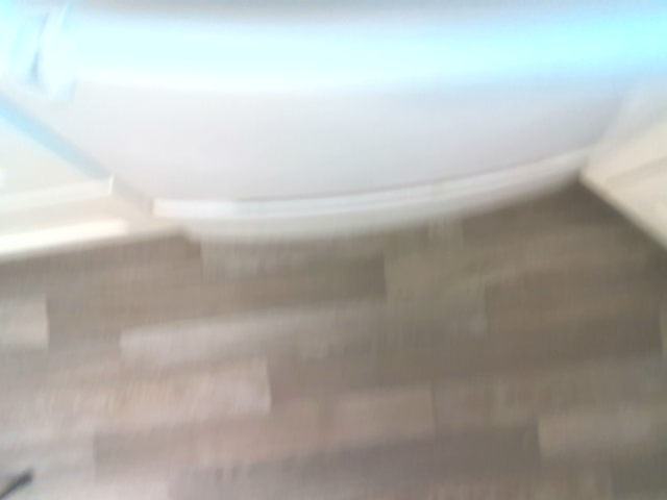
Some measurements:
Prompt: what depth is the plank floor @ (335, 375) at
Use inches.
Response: Estimated at 38.5 in.

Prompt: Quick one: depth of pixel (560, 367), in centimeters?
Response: 99.3 cm or so.

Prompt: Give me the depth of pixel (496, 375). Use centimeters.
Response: Depth: 98.9 cm.

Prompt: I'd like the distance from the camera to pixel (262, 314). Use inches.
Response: About 38.5 in.

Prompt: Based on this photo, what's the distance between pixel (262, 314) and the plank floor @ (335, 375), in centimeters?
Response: It comes to 14.8 cm.

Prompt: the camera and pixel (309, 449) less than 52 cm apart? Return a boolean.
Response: false

